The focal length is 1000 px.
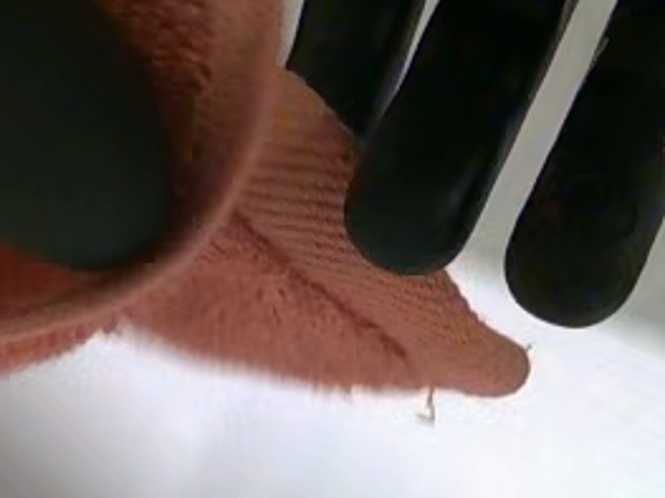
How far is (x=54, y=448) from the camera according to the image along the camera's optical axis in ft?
1.084

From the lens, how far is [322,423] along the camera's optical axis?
1.332 feet

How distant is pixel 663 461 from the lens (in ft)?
1.576

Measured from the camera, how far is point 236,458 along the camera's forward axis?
1.192 feet

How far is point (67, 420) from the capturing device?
34.7 centimetres

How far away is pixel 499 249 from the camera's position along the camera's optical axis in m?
0.646

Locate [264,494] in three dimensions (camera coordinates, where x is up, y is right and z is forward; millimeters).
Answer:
(-87, -25, 351)

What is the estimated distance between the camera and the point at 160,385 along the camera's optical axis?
1.271 ft

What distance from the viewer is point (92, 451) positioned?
33.8 cm

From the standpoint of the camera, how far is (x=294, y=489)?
1.182ft
